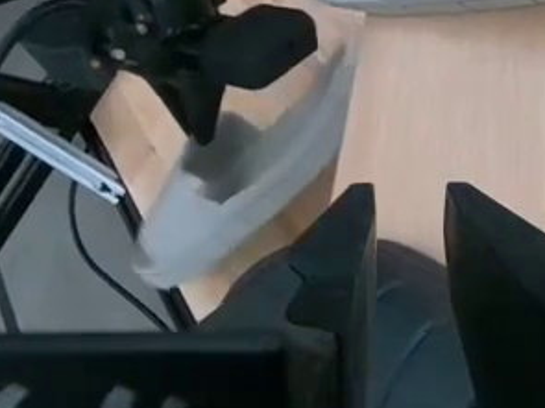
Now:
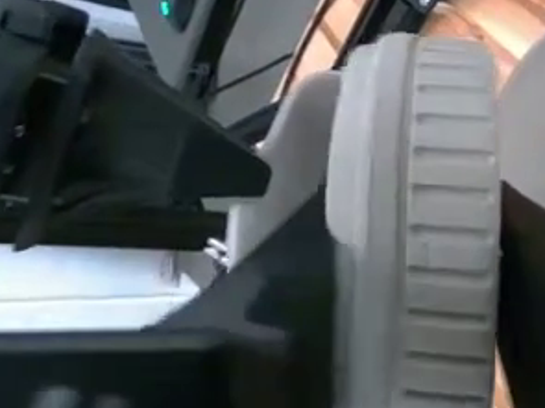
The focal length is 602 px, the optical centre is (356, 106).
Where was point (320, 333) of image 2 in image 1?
on the gripper
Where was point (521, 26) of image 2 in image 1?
out of view
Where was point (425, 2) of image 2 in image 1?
out of view
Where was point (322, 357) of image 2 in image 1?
on the gripper
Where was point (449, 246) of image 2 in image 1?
moved
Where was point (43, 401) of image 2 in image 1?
on the gripper
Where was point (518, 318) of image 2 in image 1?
on the gripper
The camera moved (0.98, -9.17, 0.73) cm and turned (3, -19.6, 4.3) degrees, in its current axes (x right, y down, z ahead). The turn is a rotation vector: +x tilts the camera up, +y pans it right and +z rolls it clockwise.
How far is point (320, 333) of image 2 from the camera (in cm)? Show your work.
In image 1: it moves with the camera, so can't triangulate
Depth ~ 7.2 cm
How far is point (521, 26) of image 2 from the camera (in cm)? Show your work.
In image 1: out of view, so can't triangulate
Depth ~ 46.4 cm
